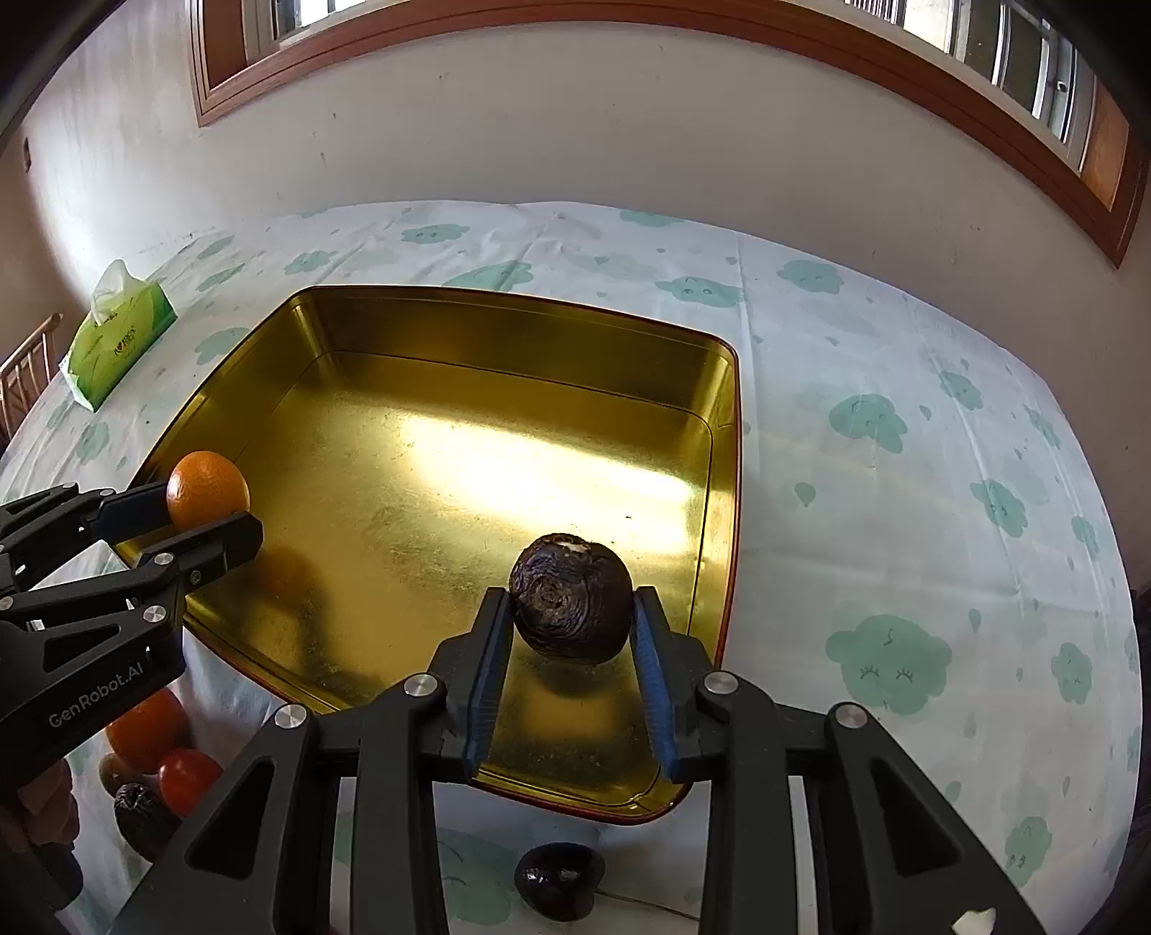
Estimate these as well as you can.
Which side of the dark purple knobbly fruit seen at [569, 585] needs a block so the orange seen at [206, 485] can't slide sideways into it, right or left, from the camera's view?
left
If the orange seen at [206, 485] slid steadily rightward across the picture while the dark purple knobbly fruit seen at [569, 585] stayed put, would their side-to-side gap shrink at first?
yes
